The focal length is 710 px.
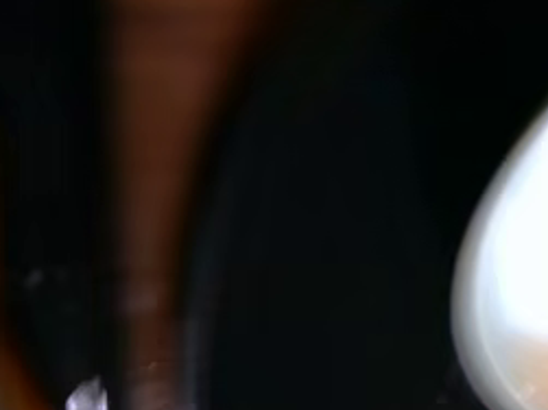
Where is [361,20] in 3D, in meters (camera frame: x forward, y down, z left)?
(0.210, -0.054, -0.026)

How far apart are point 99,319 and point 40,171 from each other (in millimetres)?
44

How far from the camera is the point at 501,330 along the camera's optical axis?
0.21 metres

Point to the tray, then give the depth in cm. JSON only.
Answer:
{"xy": [348, 282], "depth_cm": 22.2}

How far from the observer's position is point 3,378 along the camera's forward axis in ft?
0.67

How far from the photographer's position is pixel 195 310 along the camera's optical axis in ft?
0.70

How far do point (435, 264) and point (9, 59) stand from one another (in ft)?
0.45

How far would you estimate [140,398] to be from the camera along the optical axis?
214 mm

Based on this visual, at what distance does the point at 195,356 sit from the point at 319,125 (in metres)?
0.08

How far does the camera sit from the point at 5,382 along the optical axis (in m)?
0.20

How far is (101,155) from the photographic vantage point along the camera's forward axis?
0.20m

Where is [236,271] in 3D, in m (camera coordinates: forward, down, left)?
(0.213, 0.020, 0.010)

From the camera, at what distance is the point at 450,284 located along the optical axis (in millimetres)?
230

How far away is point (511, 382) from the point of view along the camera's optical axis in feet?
0.70

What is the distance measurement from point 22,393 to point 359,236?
0.11m
